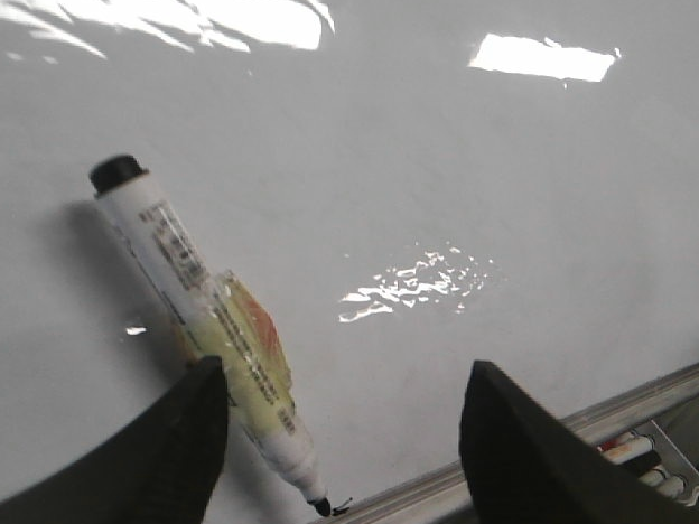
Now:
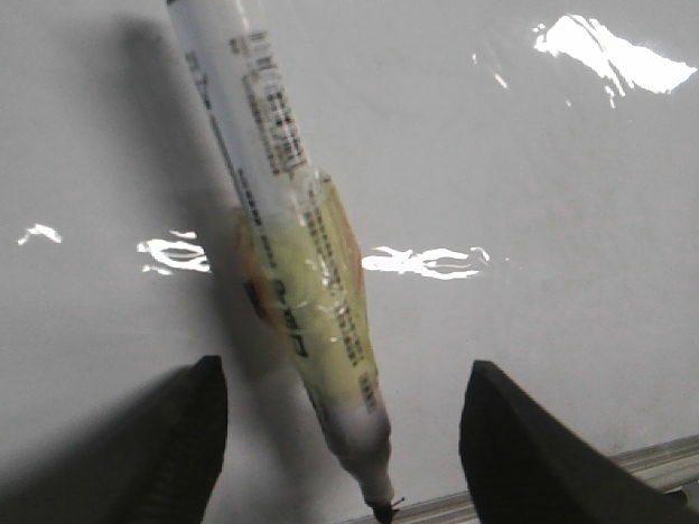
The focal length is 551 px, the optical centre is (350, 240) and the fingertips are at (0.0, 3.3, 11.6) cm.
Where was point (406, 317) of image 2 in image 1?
[324, 357]
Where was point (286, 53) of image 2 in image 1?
[188, 194]
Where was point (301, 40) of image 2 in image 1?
[199, 182]
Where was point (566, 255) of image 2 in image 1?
[450, 280]
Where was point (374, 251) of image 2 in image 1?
[287, 314]
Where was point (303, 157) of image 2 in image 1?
[205, 272]
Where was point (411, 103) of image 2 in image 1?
[295, 203]
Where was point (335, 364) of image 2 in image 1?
[257, 407]
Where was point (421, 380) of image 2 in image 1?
[347, 403]
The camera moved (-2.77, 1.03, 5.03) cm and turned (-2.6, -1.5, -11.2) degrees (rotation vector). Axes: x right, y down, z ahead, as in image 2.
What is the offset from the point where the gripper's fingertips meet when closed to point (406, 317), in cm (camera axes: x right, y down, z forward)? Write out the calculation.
Same point in image 1: (324, 357)
Lens distortion: small
Without the rotation = (324, 357) rotated by (2.6, 1.5, 11.2) degrees = (319, 325)
Parallax in x = 319 - 406 = -87 px
Pixels from centre = 319 - 350 = -31 px
Depth = (focal length * move right - pixels from centre * move ahead) / parallax = (551 * (-2.77) - (-31) * 5.03) / (-87) = (-1526.27 - (-155.93)) / (-87) = -1370.34 / (-87) = 15.8 cm
Right of the camera = (x - centre x) * depth / focal length = (406 - 350) * 15.8 / 551 = 1.6 cm
Down from the camera = (y - centre y) * depth / focal length = (317 - 240) * 15.8 / 551 = 2.2 cm
Offset = (right, down, depth) - fingertips = (1.6, 2.2, 15.8) - (0.0, 3.3, 11.6) = (1.6, -1.1, 4.2) cm
Would closing now pinch that exact spot? no
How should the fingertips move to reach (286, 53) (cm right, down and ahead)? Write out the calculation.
Same point in image 1: (188, 194)
Lens distortion: small
Without the rotation = (188, 194) rotated by (2.6, 1.5, 11.2) degrees = (217, 140)
Parallax in y = 140 - 53 = 87 px
Pixels from centre = 140 - 240 = -100 px
Depth = (focal length * move down - pixels from centre * move ahead) / parallax = (551 * 1.03 - (-100) * 5.03) / 87 = (567.53 - (-503)) / 87 = 1070.53 / 87 = 12.3 cm
Right of the camera = (x - centre x) * depth / focal length = (286 - 350) * 12.3 / 551 = -1.4 cm
Down from the camera = (y - centre y) * depth / focal length = (53 - 240) * 12.3 / 551 = -4.2 cm
Offset = (right, down, depth) - fingertips = (-1.4, -4.2, 12.3) - (0.0, 3.3, 11.6) = (-1.4, -7.5, 0.7) cm
Would closing now pinch that exact spot? no
